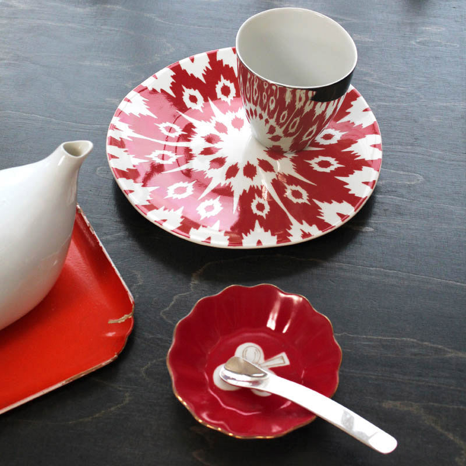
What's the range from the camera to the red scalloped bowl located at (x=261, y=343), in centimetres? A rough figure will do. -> About 52 centimetres.
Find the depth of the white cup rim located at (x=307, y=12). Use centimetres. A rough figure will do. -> Its depth is about 61 centimetres.
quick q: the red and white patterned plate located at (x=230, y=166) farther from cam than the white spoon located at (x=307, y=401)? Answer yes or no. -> Yes
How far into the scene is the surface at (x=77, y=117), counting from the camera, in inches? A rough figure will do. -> Estimated at 26 inches.
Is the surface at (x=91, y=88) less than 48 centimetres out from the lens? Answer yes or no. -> No
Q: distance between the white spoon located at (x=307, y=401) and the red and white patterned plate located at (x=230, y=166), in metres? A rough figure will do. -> I get 0.20 metres.
